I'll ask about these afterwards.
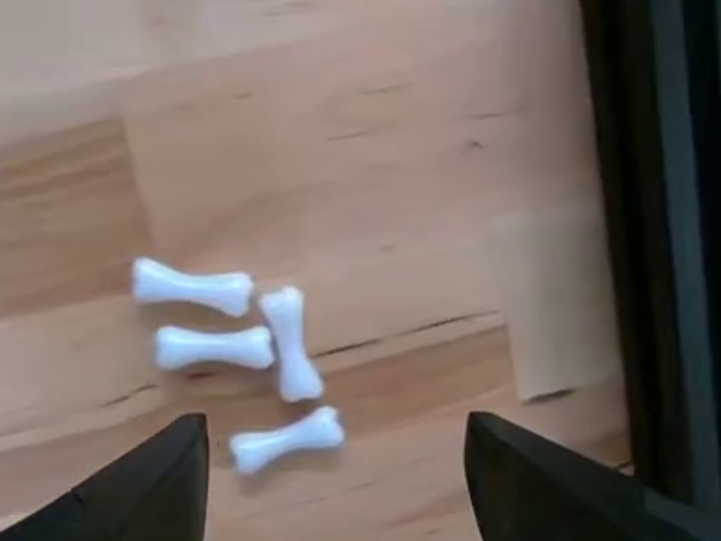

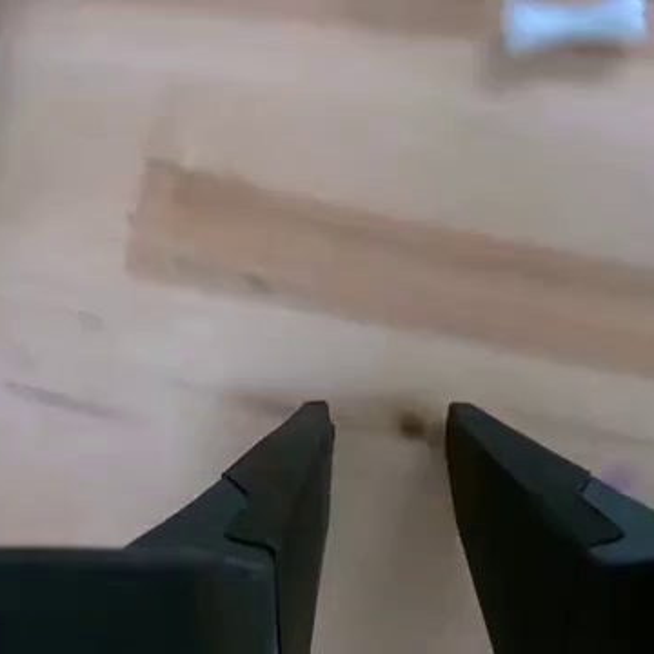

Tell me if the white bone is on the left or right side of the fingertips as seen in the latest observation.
Right.

